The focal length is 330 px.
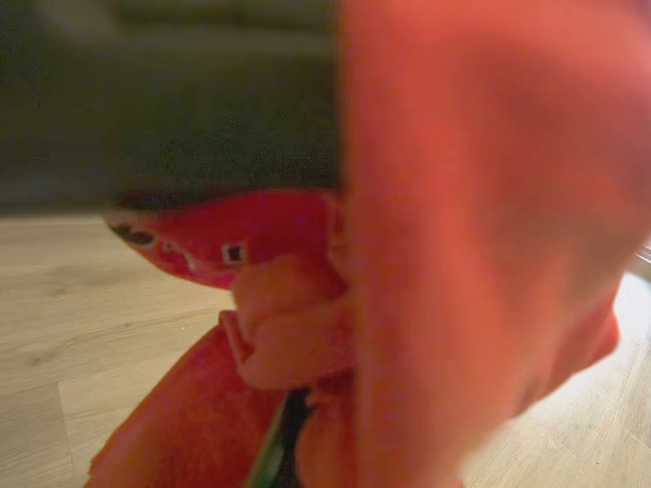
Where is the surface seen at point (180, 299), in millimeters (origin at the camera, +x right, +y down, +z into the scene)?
(-354, 136, 853)

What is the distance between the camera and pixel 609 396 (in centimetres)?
100.7

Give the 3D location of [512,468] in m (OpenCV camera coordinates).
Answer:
(0.407, 0.490, 0.690)

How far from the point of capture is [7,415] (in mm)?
528

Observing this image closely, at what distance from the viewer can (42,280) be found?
783 millimetres

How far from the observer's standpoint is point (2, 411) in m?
0.528

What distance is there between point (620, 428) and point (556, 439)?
29.7cm

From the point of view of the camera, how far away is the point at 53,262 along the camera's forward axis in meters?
0.841

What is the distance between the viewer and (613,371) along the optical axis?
1143mm

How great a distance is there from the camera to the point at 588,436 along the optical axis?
0.829 metres

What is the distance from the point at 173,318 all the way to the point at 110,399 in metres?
0.226

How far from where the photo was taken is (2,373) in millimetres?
579

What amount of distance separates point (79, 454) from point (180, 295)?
0.401 m

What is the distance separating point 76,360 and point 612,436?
1.314 meters

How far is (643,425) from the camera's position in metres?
0.926

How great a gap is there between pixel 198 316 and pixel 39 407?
1.058 feet

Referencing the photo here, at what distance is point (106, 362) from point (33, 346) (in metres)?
0.131

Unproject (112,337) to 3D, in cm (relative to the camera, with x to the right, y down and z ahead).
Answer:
(-42.8, 19.0, 70.7)
